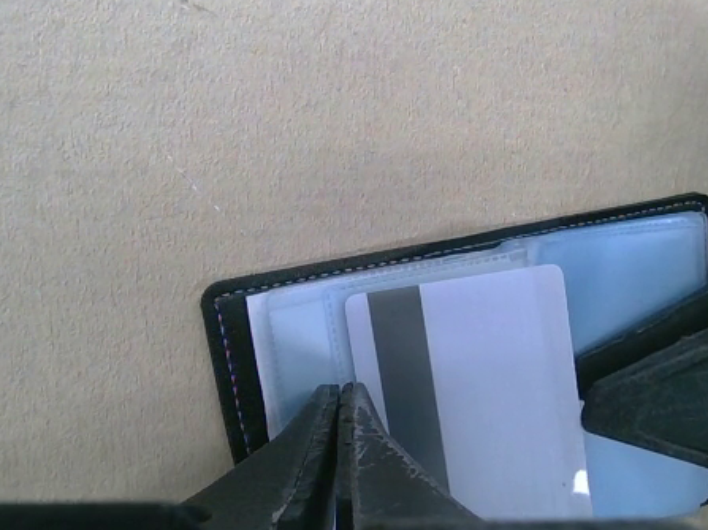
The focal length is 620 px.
Input: in the picture how much farther away the white card near 491,385 is than the point at 273,459
Use mm. Answer in JSON.
Output: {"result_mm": 67}
Input: How far is the point at 377,265 from me, looking through this camera? Use mm. Answer in JSON.
Output: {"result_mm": 156}
Input: How far into the scene is the point at 529,432, counting from the camera? Use mm. Answer in JSON.
Output: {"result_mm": 164}
Input: How far into the scene is the point at 241,261, counting from the camera? Use mm. Answer in JSON.
Output: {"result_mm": 146}
Input: From where this photo was taken, how far away is the point at 87,106? Use mm. Answer in JSON.
Output: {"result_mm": 132}
Input: Range to the point at 368,363? Use mm. Answer in JSON.
Output: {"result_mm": 152}
Input: How much is the distance from the point at 377,265 to the white card near 491,385? Use mm. Answer in JSON.
Output: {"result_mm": 44}
Input: Camera distance of the point at 75,456? Use mm. Answer in JSON.
Output: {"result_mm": 135}
